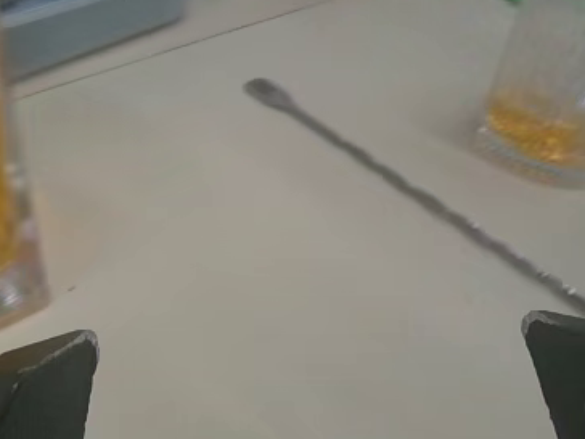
The z-distance from the camera to the point at (265,357) is 192 millimeters.
Going straight from the point at (344,201) to the point at (111,16) covers 174 millimeters.
The camera's distance to the point at (203,34) comes out to 392 millimeters.
The depth of the point at (481,243) is 253 millimeters.
